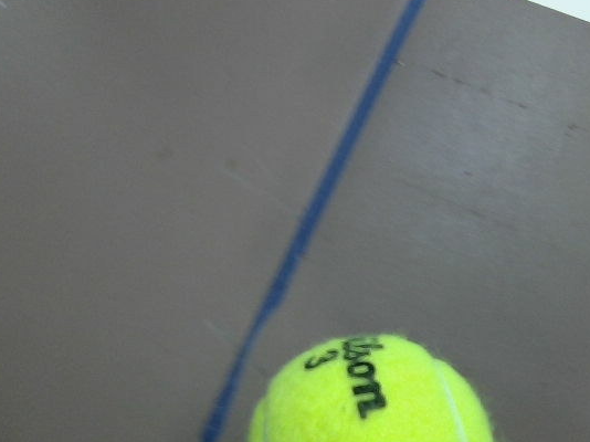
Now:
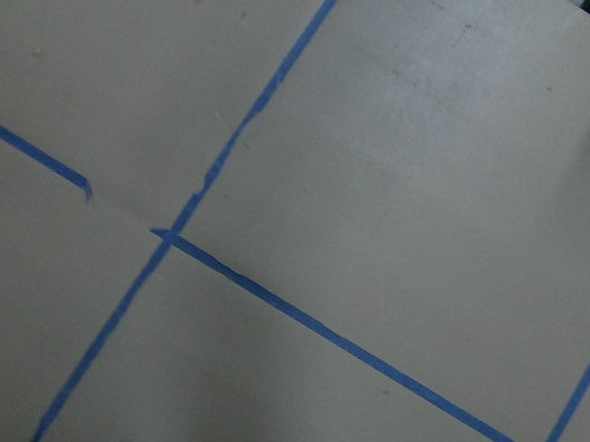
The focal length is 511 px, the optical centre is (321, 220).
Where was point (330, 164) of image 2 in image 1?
hidden
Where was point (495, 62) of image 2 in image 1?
out of view
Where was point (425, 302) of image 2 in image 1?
out of view
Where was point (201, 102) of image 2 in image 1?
[180, 308]
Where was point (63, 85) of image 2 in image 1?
out of view
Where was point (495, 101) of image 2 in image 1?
out of view
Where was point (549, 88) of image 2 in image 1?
out of view
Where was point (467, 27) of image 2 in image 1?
[571, 128]
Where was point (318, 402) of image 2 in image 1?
out of view
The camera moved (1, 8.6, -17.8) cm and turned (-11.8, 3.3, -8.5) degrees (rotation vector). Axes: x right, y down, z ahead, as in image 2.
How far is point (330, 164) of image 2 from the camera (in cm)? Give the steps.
Same point in image 1: hidden, so can't triangulate
Estimated depth ~ 47.6 cm
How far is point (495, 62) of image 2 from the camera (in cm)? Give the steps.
Same point in image 1: out of view, so can't triangulate
Estimated depth ~ 49.3 cm
